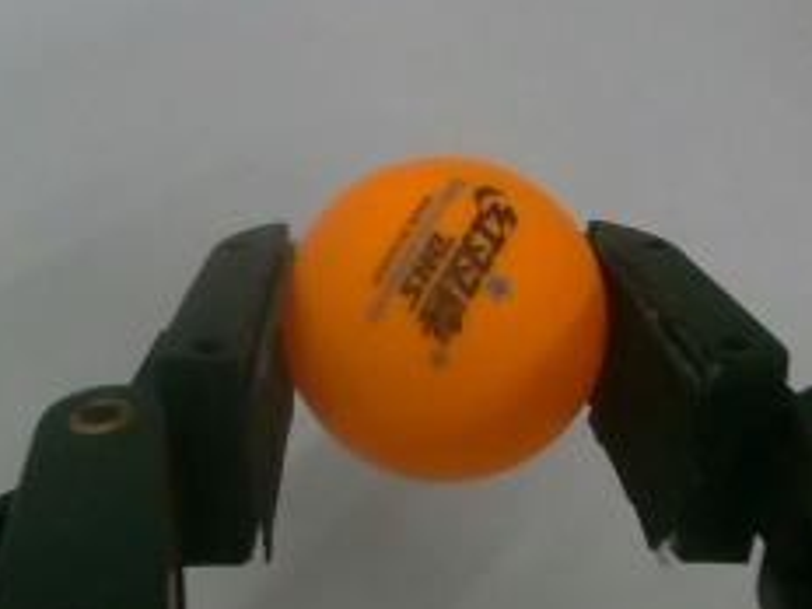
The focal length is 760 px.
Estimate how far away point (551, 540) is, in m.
0.15
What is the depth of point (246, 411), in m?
0.07
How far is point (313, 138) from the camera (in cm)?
18.8
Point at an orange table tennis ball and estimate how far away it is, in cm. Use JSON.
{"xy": [442, 327], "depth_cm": 7.6}
